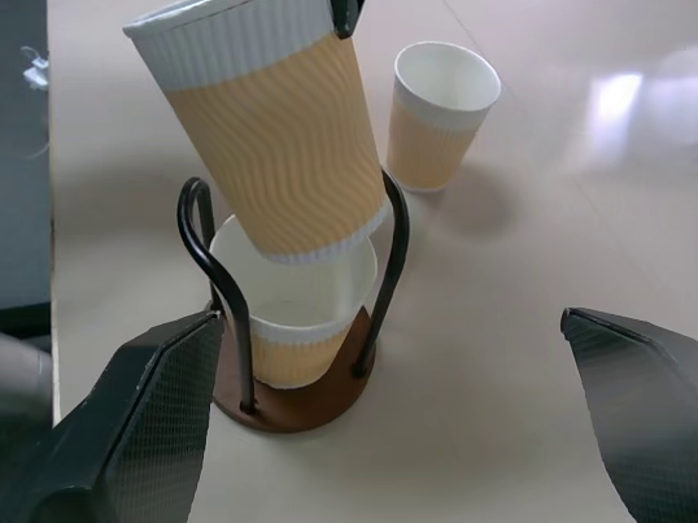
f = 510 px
* **depth order the holder @ (x=238, y=309) vs the held cup @ (x=278, y=138) - farther:** The holder
* **distance the holder @ (x=238, y=309) to the held cup @ (x=278, y=138):** 7 centimetres
* **sensor-to-surface at (x=70, y=75) distance:** 42 centimetres
* **the surface at (x=393, y=143) to the surface at (x=92, y=402) straight line:** 33 centimetres
* **greater camera distance (the surface at (x=79, y=156), the surface at (x=600, y=425)):** The surface at (x=79, y=156)
* **front-most of the surface at (x=393, y=143), the surface at (x=69, y=43):** The surface at (x=393, y=143)
